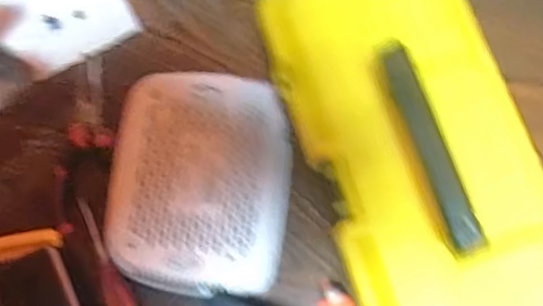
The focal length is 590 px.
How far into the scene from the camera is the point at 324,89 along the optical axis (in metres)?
0.396

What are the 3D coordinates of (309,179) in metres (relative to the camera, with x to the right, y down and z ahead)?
(0.031, 0.022, 0.480)

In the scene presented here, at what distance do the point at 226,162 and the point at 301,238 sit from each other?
3.44 inches

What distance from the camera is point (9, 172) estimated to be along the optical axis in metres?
0.494

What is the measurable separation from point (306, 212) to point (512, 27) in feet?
0.753

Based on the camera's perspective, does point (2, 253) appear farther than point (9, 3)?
No

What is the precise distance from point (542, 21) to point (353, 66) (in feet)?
0.651

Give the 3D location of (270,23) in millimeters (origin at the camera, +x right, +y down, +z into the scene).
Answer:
(-1, -86, 391)

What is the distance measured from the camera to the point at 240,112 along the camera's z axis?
1.534 ft

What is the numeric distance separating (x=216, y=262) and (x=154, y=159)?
0.091 meters

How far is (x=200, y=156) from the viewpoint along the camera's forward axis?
0.457 meters

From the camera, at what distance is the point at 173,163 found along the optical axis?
1.489ft

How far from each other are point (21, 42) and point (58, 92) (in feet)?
0.212

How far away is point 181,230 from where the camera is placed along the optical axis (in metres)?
0.442

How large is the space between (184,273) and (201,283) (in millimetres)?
16

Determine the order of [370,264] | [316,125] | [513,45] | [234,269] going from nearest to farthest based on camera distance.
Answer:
1. [370,264]
2. [316,125]
3. [234,269]
4. [513,45]

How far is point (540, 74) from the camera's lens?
0.487 metres

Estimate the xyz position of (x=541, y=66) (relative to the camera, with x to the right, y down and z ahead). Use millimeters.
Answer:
(223, -71, 487)

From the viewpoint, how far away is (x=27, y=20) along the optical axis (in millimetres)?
529

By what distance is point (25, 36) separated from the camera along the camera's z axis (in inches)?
20.90

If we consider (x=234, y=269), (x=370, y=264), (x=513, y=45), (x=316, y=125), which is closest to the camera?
(x=370, y=264)

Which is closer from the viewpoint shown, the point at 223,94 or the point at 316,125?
the point at 316,125
